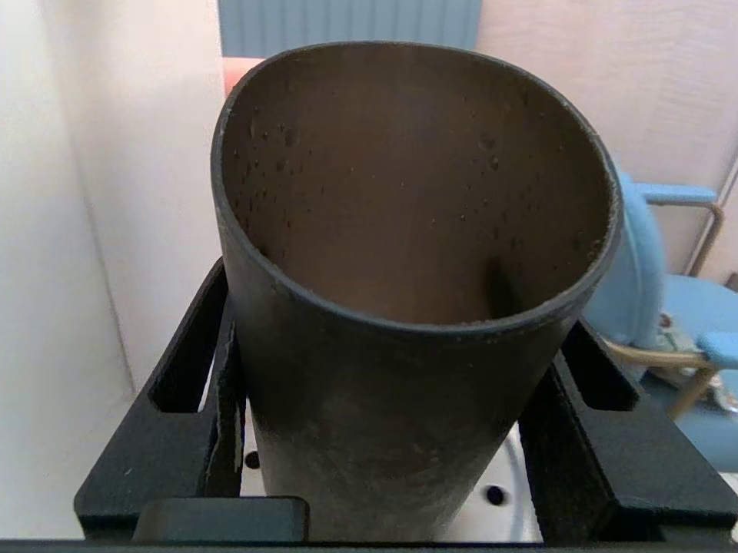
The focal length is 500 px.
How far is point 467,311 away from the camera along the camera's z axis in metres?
0.135

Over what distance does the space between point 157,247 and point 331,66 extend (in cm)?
8.0

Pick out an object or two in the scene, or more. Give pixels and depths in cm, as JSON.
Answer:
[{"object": "cup", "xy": [402, 231], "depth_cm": 13.8}]

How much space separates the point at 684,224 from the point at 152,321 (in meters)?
1.254

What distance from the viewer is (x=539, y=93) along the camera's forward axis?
99 mm

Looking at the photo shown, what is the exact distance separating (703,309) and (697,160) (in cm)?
31.3

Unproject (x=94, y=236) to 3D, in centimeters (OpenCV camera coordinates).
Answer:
(-7.2, -1.1, 12.3)

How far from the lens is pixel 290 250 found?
0.129 metres

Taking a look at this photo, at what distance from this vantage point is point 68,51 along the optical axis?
0.361 ft

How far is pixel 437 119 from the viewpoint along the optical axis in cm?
11.8

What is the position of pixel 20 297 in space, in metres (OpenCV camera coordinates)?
(-0.084, 0.005, 0.112)

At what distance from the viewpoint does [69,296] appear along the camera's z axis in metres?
0.122

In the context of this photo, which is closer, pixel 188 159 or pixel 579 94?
pixel 188 159

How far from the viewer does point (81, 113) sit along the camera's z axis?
0.380 ft

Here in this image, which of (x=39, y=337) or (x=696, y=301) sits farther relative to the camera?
(x=696, y=301)

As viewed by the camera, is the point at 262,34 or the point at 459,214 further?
the point at 262,34

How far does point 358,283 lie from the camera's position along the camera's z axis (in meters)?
0.146

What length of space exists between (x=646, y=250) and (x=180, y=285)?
540 millimetres
